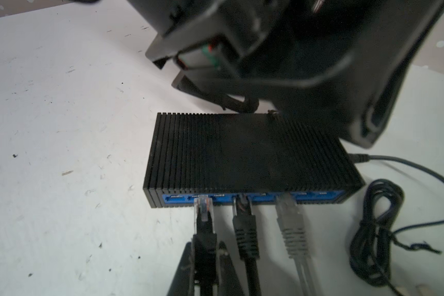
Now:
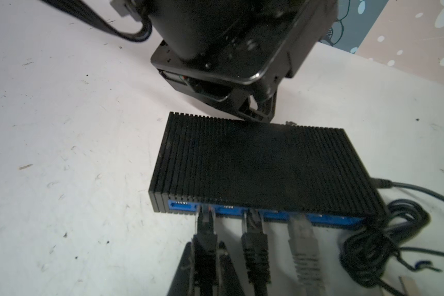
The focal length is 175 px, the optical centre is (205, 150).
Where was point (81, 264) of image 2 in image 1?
[114, 277]
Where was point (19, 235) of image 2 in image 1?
[61, 240]
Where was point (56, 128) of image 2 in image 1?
[94, 136]
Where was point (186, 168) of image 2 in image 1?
moved
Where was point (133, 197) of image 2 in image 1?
[164, 213]
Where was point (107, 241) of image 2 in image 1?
[138, 257]
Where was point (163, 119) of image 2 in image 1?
hidden
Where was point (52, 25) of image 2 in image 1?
[92, 33]
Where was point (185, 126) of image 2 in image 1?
moved
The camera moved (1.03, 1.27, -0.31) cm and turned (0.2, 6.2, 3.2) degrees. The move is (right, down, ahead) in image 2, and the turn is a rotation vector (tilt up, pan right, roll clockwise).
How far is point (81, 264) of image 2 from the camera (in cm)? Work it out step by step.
Match in image 1: (114, 277)
Lens distortion: small, but non-square pixels can throw off triangulation
Depth ≈ 9.9 cm
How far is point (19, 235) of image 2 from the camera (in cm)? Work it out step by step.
Match in image 1: (61, 240)
Lens distortion: small, but non-square pixels can throw off triangulation
Depth ≈ 10.5 cm
